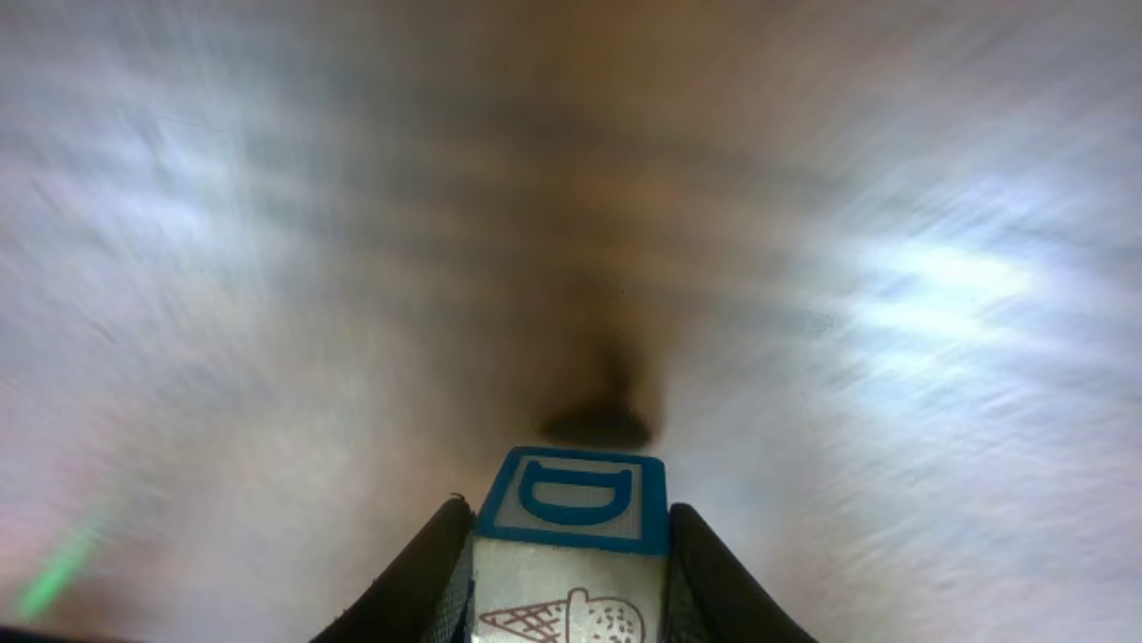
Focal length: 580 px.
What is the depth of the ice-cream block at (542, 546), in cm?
7.8
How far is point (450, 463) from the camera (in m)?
0.130
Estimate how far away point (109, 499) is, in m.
0.174
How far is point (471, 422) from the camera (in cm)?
11.8
